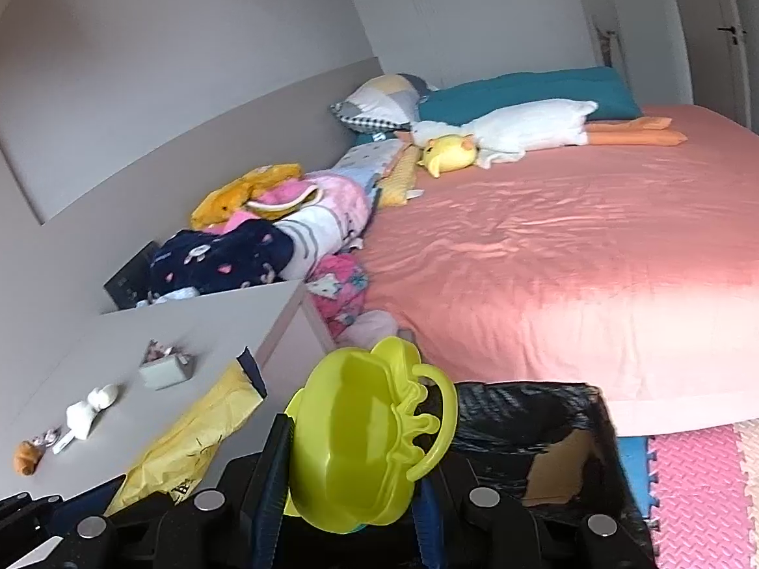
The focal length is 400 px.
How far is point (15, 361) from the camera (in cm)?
50.9
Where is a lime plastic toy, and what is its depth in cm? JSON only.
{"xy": [358, 462], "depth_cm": 9.2}
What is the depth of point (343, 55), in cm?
181.1
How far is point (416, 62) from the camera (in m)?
2.287
